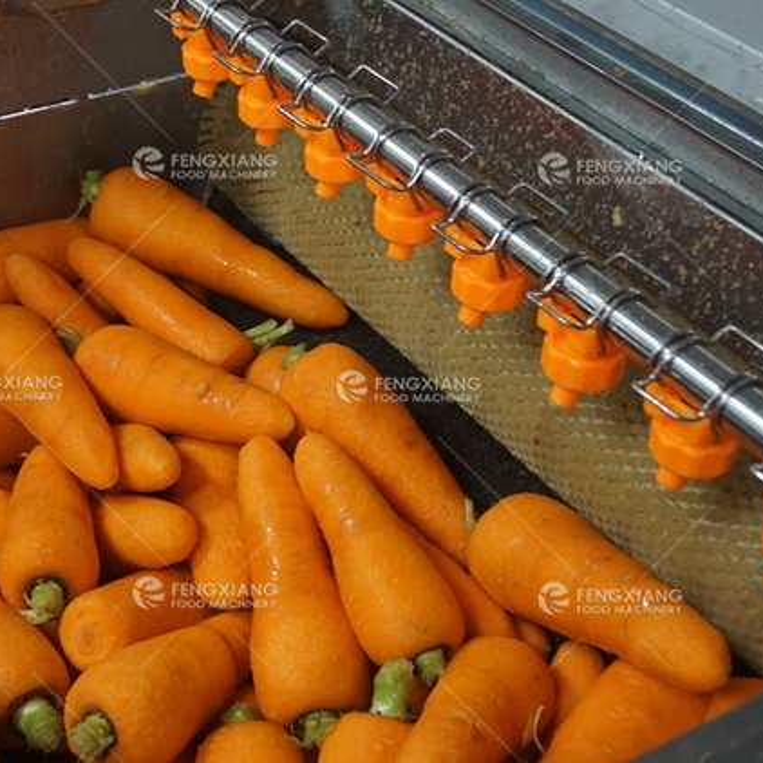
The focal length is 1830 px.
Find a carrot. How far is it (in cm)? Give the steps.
Location: (295, 601)
Edge pixels: (259, 438), (317, 742)
Size in pixels = sqrt((317 - 259)^2 + (742 - 438)^2) = 309 px
Physical size ≈ 16.7 cm
Depth = focal length * physical size / size in pixels = 1830 * 16.7 / 309 = 98.9 cm
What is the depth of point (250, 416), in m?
1.093
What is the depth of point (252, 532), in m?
1.035
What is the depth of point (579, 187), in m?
0.949
